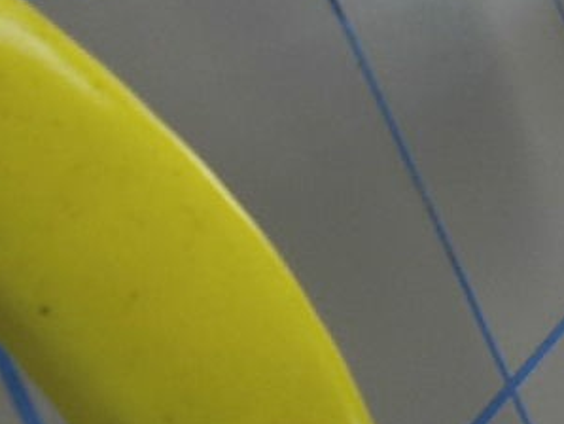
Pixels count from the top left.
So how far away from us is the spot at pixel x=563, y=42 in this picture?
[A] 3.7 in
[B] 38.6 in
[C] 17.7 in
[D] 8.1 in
B
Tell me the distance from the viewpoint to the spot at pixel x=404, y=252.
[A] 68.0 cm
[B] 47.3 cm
A
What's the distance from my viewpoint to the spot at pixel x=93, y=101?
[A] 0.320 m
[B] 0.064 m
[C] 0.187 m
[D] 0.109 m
D
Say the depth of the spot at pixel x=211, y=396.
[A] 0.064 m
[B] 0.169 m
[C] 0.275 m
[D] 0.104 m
D
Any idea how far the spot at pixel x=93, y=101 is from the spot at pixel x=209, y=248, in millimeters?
24 mm
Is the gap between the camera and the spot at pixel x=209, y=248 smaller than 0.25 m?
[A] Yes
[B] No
A
